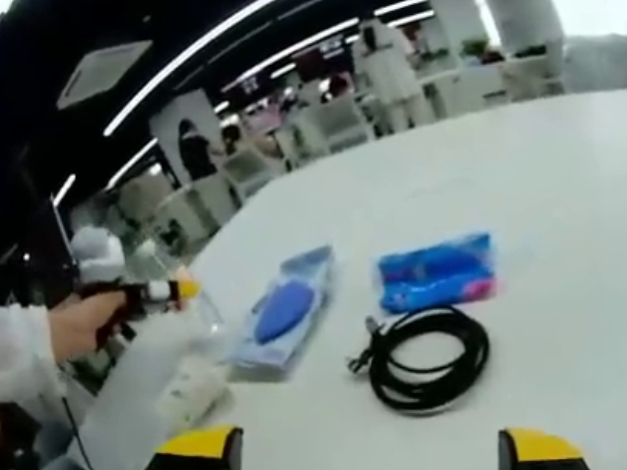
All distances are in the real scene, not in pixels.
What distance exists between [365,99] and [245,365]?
2.978m

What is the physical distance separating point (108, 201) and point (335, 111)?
412.0 centimetres

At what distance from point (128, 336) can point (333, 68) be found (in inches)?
124.86

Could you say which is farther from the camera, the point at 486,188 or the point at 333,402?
the point at 486,188

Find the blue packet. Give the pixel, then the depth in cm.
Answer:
(284, 308), 42.9 cm

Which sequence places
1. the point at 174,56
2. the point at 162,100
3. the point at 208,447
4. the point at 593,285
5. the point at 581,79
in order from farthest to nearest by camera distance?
the point at 162,100 → the point at 174,56 → the point at 581,79 → the point at 593,285 → the point at 208,447

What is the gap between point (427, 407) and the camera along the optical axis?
8.49 inches

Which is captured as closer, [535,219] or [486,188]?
[535,219]

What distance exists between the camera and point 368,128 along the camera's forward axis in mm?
2780

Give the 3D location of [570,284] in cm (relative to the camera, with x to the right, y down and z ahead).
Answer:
(24.9, 4.1, 24.3)

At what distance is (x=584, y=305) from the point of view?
21.4cm

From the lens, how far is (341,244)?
21.37 inches

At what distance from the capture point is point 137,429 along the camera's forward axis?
14.40 inches

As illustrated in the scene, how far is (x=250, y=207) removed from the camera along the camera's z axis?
112.4 centimetres

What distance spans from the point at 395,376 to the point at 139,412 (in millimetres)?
405

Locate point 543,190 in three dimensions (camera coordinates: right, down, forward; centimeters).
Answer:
(34.1, -8.0, 40.2)

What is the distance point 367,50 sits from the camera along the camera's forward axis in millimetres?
2479

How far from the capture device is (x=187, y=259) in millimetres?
3914
